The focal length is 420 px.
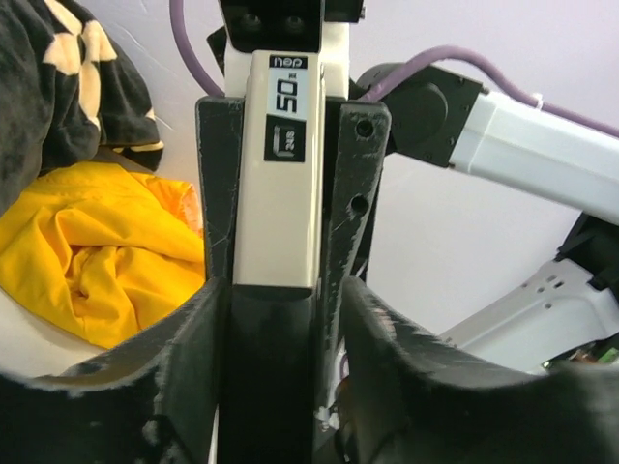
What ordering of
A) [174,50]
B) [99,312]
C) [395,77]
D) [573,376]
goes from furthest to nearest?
1. [174,50]
2. [99,312]
3. [395,77]
4. [573,376]

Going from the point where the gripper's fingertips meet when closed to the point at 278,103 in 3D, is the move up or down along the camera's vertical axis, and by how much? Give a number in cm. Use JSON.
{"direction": "up", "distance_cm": 6.1}

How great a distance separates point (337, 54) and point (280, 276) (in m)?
0.12

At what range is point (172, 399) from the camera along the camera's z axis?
76 mm

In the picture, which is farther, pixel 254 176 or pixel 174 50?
pixel 174 50

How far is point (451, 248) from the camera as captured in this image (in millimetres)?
694

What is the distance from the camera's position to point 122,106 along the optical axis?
540 millimetres

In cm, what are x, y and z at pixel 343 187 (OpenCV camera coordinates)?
(1.4, -1.9, 17.9)

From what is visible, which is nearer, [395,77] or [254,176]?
[254,176]

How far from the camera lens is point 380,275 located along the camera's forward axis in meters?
0.71

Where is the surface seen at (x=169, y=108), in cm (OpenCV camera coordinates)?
(-21.4, -18.8, 62.7)

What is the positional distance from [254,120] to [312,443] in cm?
10.0

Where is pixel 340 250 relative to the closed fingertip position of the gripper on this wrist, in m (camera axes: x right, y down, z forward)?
(0.022, -0.011, 0.024)

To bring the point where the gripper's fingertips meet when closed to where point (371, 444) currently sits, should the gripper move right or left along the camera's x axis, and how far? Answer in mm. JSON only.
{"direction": "right", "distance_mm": 24}

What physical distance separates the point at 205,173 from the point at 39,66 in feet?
1.12

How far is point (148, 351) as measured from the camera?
0.08 m

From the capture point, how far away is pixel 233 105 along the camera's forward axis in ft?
0.58

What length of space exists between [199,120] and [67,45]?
1.214 ft

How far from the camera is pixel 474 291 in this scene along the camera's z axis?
0.72 meters

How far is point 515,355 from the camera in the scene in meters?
0.36

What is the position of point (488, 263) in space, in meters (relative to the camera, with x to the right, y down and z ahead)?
(0.296, 0.052, 0.704)

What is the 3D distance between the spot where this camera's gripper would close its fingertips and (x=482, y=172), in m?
0.20

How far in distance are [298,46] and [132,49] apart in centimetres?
52.1

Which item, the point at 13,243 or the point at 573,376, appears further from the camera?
the point at 13,243

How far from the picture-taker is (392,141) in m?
0.27

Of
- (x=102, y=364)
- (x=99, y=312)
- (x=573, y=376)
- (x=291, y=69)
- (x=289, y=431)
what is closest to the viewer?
(x=573, y=376)

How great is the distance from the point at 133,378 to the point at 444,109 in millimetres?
248
